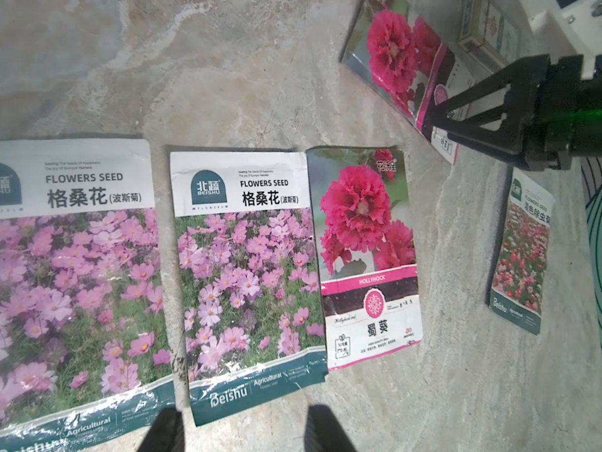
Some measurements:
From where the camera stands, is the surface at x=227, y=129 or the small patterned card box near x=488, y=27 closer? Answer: the surface at x=227, y=129
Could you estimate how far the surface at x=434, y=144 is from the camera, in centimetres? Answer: 39.3 centimetres
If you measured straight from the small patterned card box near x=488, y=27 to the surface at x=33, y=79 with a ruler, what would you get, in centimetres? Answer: 46.0 centimetres
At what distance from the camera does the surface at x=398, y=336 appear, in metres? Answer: 0.341 metres
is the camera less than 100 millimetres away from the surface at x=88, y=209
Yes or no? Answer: no
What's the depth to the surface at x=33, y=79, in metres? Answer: 0.184 metres
